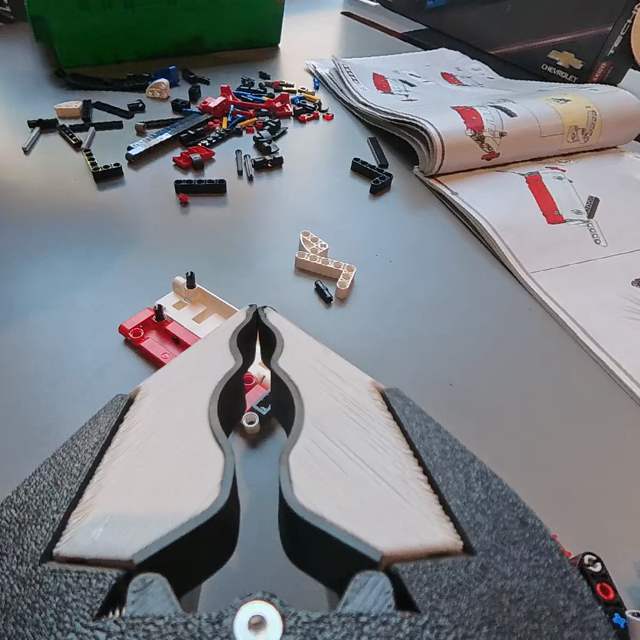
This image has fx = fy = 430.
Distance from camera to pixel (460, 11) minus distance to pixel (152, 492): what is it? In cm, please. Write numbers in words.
fifty-five centimetres
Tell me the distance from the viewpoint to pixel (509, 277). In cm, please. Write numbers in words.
twenty-nine centimetres
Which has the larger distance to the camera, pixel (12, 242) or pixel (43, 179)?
pixel (43, 179)
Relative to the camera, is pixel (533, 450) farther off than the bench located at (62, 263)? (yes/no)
no
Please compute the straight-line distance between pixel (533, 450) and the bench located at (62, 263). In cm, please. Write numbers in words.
twenty-eight centimetres
